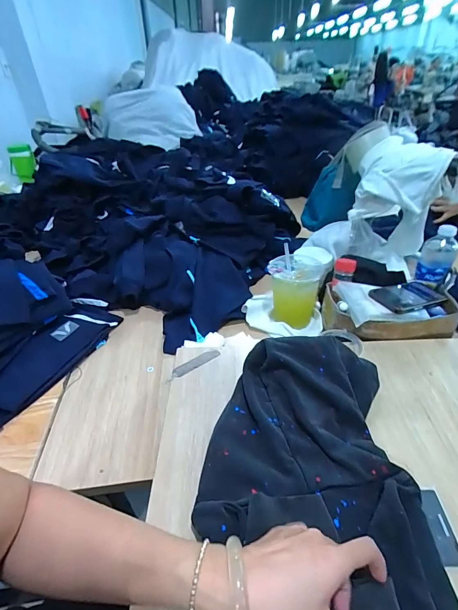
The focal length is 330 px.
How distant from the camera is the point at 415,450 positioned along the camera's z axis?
18.01 inches

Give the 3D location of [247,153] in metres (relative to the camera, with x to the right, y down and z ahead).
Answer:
(0.092, -0.765, 1.646)

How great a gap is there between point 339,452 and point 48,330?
0.60 metres

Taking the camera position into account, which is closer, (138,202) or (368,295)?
(368,295)

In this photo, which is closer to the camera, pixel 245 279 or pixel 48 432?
pixel 48 432

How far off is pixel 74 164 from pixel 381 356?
1039 millimetres

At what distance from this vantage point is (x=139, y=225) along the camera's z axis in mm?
893

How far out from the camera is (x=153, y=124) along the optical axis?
177.3cm

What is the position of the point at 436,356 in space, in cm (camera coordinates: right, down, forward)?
(37.9, 9.4, 59.7)

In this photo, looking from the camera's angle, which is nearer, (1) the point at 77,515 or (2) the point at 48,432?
(1) the point at 77,515

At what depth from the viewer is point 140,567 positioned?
10.11 inches

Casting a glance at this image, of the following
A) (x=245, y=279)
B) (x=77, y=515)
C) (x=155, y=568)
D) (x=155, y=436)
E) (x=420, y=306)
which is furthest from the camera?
(x=245, y=279)

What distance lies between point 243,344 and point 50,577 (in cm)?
50.6

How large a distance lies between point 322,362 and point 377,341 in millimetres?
182

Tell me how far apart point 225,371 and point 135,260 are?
433mm

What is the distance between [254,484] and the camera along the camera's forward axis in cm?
40.6

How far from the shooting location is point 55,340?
2.270 feet

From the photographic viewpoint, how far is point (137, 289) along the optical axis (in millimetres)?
804

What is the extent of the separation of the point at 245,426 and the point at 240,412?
0.02 metres

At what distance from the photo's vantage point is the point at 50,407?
0.59m

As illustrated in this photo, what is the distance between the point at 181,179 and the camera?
3.491ft

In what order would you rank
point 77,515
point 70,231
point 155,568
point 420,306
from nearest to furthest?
point 155,568
point 77,515
point 420,306
point 70,231

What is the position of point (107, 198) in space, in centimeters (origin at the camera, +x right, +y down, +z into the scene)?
(-39.2, -34.4, 105.5)
